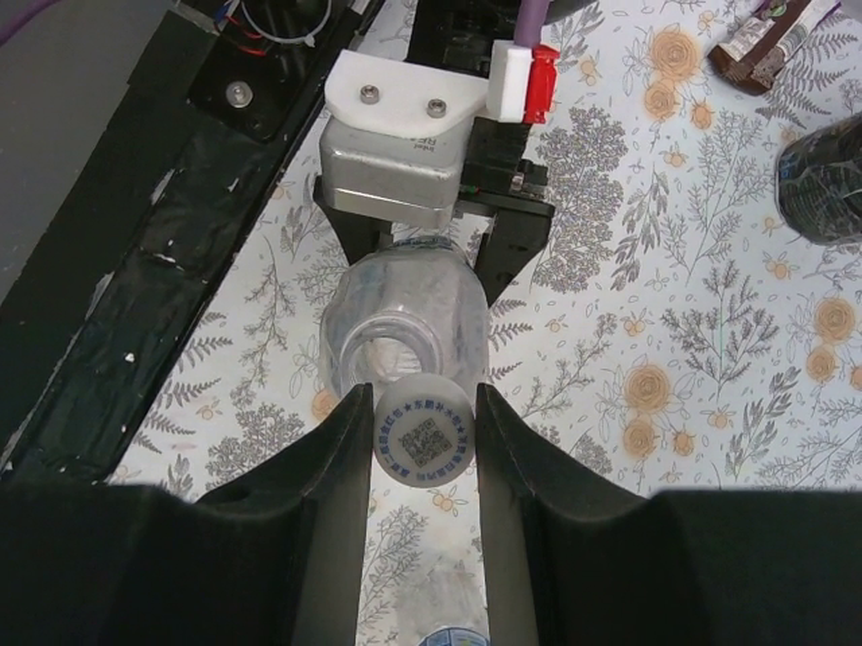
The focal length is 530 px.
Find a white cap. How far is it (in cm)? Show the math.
Pixel: (423, 416)
Edges: (424, 373), (424, 486)
Size in pixels = 486 − 373 = 113 px
Physical size ≈ 3.2 cm
Depth = focal length × physical size ÷ size in pixels = 530 × 3.2 ÷ 113 = 15.0 cm
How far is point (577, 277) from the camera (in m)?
0.43
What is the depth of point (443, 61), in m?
0.22
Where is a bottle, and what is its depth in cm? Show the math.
Pixel: (818, 182)
Edges: (818, 131), (818, 242)
Size in pixels = 242 − 131 = 111 px
Physical size ≈ 8.9 cm
Depth = focal length × physical size ÷ size in pixels = 530 × 8.9 ÷ 111 = 42.5 cm
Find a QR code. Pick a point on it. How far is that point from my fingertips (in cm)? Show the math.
Where the fingertips would meet: pixel (426, 397), depth ≈ 14.9 cm
QR code: pixel (426, 443), depth ≈ 14.0 cm
Forward = object depth − fingertip depth = 14.0 − 14.9 = -0.9 cm
Right of the fingertips ≈ 0.0 cm
Down from the fingertips ≈ 1.1 cm
Total distance = √(forward² + right² + down²) = √((-0.9)² + 0.0² + 1.1²) = 1.4 cm
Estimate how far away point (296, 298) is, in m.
0.40
